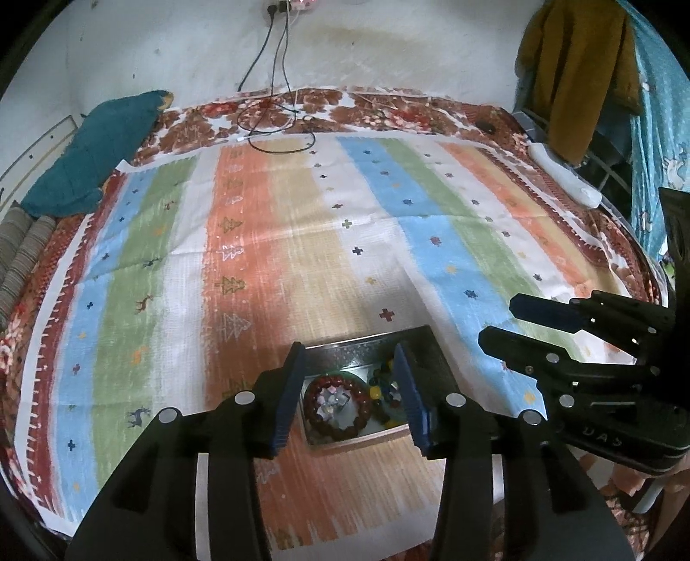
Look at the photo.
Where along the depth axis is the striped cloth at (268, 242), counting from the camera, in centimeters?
39.1
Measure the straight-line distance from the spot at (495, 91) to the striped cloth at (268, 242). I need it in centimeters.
136.5
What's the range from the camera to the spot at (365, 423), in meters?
0.240
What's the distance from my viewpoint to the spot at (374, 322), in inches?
12.9
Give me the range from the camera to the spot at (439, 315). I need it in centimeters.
33.5
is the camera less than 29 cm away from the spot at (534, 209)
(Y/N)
N
